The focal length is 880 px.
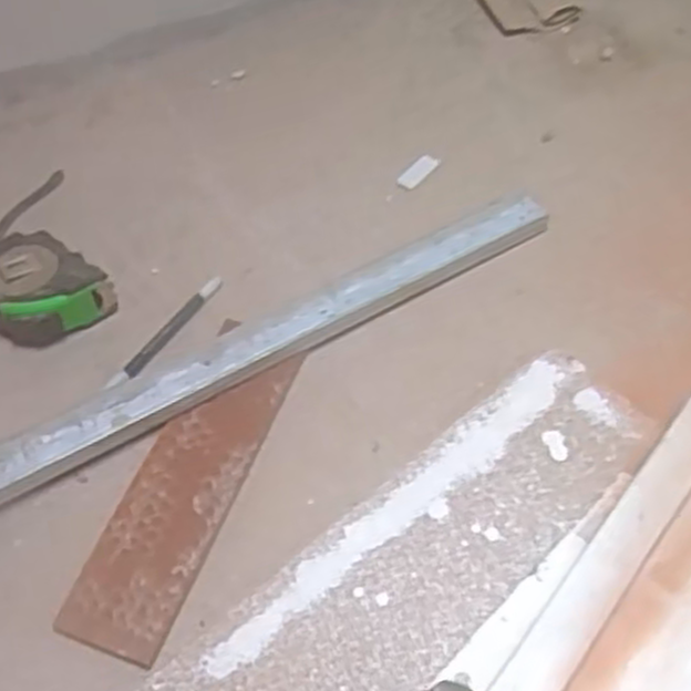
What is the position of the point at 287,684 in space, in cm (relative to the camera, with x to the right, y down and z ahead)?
(-3.3, 19.0, 49.8)

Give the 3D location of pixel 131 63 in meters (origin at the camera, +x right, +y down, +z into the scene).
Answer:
(-0.208, -0.273, 0.847)

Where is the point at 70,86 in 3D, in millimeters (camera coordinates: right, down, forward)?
(-262, -247, 832)

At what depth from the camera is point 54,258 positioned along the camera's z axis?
2.151ft

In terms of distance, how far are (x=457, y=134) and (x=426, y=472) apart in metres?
0.34

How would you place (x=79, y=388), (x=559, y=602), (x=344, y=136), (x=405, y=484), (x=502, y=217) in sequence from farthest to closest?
(x=344, y=136)
(x=502, y=217)
(x=79, y=388)
(x=405, y=484)
(x=559, y=602)

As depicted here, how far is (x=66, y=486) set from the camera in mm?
587

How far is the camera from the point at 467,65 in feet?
2.77

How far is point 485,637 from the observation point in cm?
50.1

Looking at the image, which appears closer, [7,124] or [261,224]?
[261,224]

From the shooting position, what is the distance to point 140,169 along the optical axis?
762 mm

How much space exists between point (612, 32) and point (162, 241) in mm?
479

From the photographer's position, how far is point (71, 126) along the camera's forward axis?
80.4cm

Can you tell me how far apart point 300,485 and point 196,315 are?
16.9 centimetres

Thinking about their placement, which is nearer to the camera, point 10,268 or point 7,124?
point 10,268

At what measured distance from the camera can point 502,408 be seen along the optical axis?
60.2 cm

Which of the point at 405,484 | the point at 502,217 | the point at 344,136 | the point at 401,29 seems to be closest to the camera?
the point at 405,484

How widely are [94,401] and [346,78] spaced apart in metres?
0.41

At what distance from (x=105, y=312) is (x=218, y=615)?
0.854ft

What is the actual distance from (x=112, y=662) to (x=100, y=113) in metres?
0.51

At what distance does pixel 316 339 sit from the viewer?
25.34 inches

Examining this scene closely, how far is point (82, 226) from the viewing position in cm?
72.3

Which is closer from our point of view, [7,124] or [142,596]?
[142,596]
